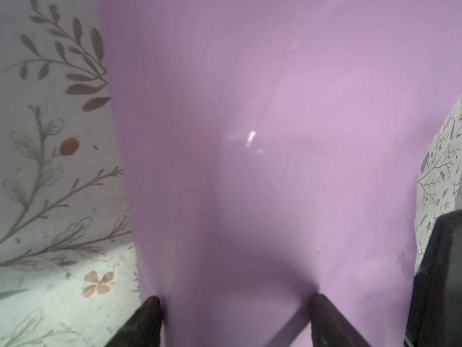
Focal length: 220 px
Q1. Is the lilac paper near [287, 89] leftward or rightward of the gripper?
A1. right

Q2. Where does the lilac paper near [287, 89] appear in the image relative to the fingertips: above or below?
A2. above

